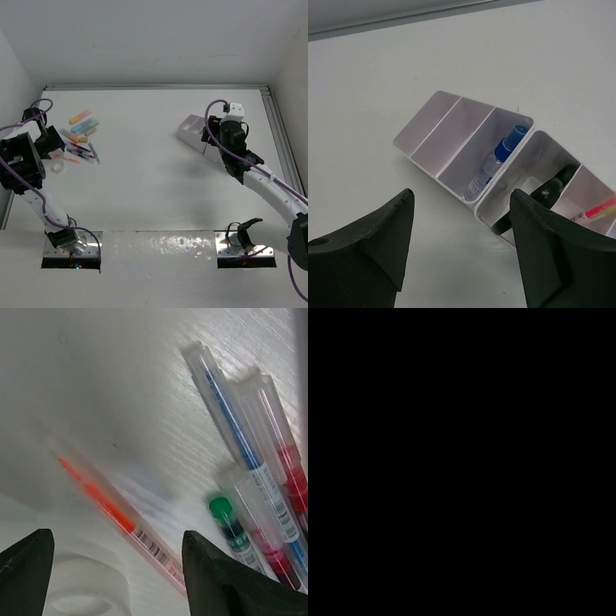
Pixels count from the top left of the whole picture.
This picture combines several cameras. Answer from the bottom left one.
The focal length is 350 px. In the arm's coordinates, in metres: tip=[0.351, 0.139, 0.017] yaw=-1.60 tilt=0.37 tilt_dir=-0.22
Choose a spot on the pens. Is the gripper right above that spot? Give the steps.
Pens: pixel (274, 488)
Where the gripper would land: (115, 524)
Error right in the image ≈ 0.070 m
Error up in the image ≈ 0.017 m
Image right, in the arm's axes = (cos(yaw), sin(yaw)) = (cos(-1.60), sin(-1.60)) = (-0.029, -1.000)
Image up, in the arm's axes = (-sin(yaw), cos(yaw)) = (1.000, -0.029)
Move = error right × image right + error up × image up = 0.070 × (-0.029, -1.000) + 0.017 × (1.000, -0.029) = (0.015, -0.070) m
Target = tip + move = (0.351, 0.139) + (0.015, -0.070) = (0.366, 0.069) m
Length of the move = √(0.015² + (-0.070)²) = 0.072 m
Lined up (within 0.02 m)? 0.072 ≥ 0.02, so no
